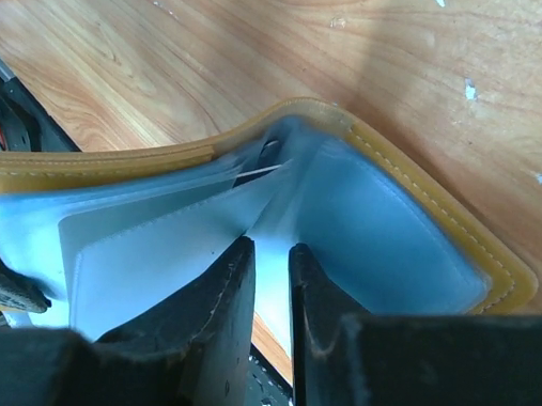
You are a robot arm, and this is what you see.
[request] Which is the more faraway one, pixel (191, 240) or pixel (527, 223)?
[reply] Pixel (191, 240)
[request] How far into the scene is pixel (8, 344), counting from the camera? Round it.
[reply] 3 centimeters
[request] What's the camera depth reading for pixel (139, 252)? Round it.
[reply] 13 centimeters
